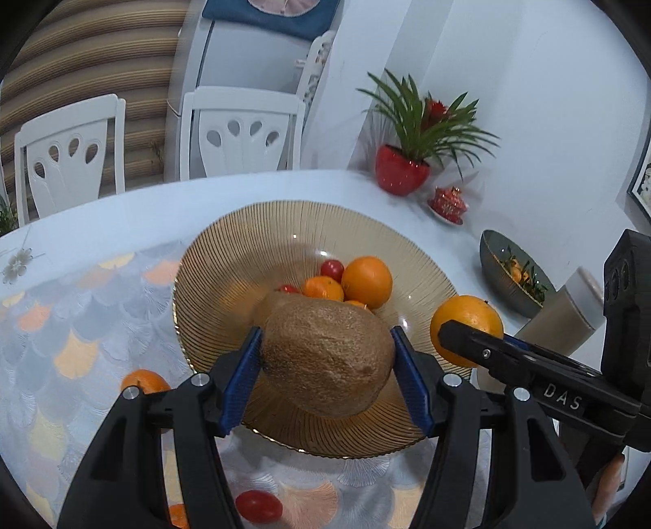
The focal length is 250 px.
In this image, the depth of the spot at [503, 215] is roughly 55.1 cm.
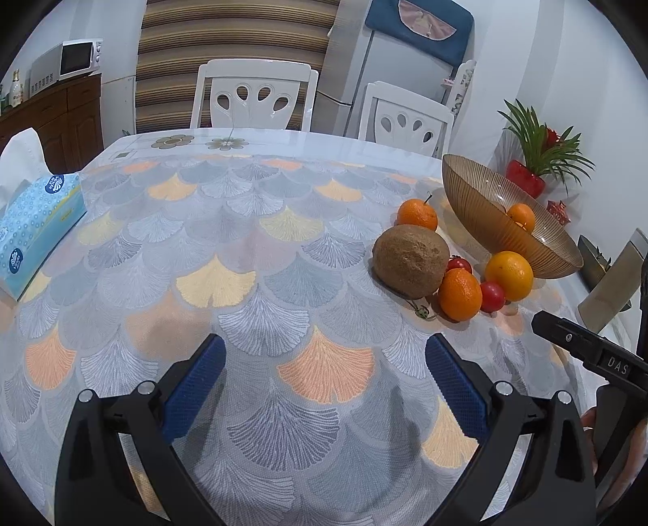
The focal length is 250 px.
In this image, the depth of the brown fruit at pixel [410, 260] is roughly 16.8 cm.
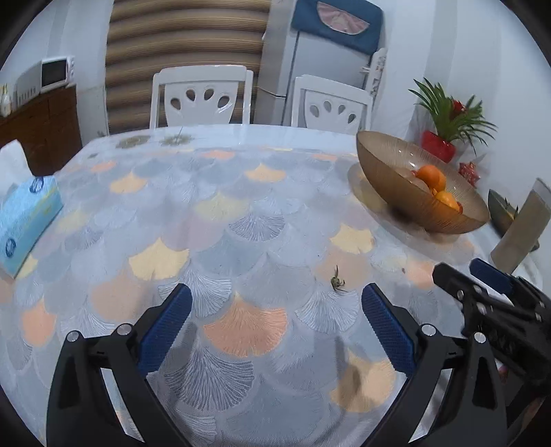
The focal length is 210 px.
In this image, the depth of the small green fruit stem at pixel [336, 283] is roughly 17.1 cm.
